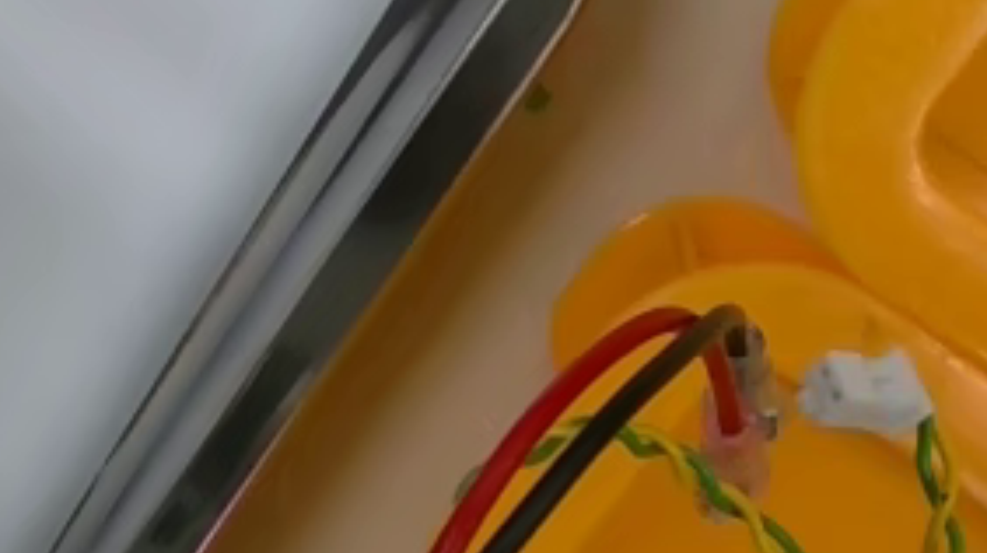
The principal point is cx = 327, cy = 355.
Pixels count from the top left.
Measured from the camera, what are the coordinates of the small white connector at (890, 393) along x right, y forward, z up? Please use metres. (0.070, 0.170, -0.005)
